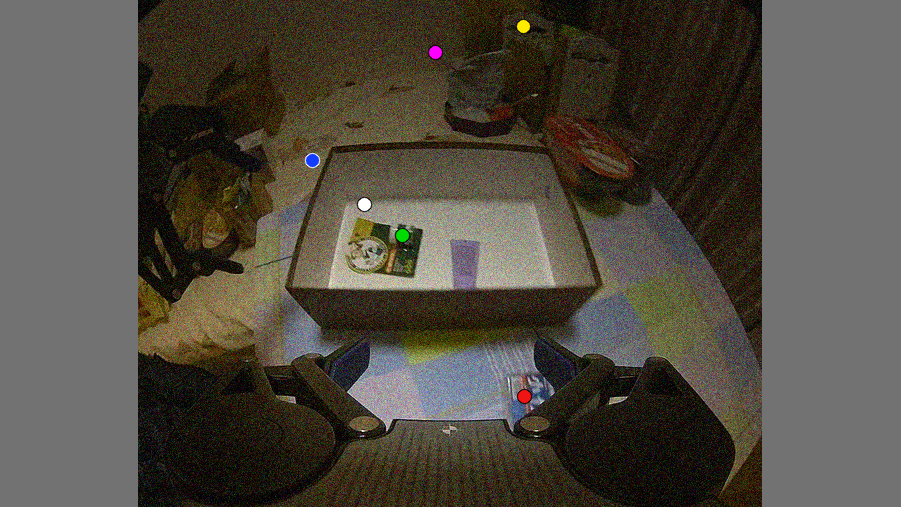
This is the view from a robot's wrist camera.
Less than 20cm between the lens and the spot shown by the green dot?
Nope.
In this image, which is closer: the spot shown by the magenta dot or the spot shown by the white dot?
The spot shown by the white dot.
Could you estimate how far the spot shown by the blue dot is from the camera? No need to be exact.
Roughly 99cm.
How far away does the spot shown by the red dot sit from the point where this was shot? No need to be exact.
Roughly 28cm.
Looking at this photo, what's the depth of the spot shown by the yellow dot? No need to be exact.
Roughly 107cm.
